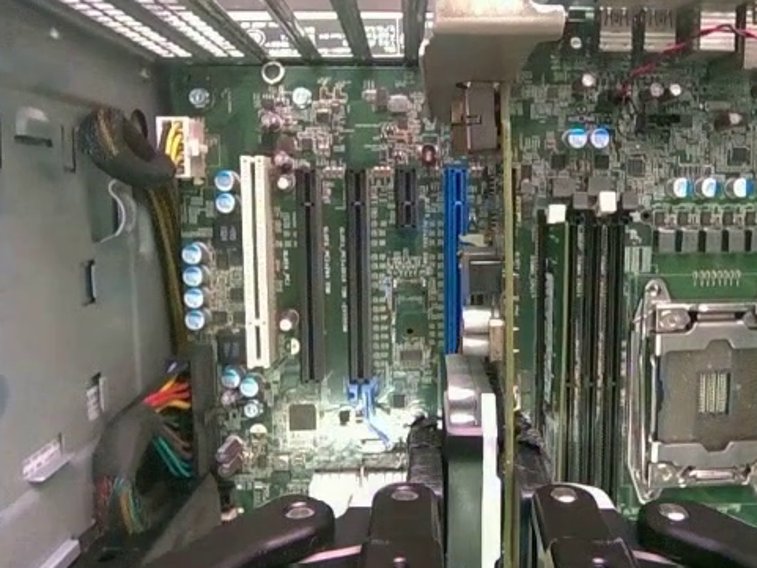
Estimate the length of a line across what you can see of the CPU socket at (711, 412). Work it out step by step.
True span ≈ 8.3 cm
Edges: (711, 302), (711, 483)
Span in the image = 483 - 302 = 181 px
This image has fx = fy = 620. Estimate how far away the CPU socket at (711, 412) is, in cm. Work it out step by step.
Depth = focal length · true span / span in the image = 620 · 8.3 / 181 = 28.4 cm
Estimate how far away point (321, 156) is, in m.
0.258
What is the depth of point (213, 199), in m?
0.257
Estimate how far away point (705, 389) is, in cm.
27.5
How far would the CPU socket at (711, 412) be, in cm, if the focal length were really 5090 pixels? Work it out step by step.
Depth = focal length · true span / span in the image = 5090 · 8.3 / 181 = 233.4 cm
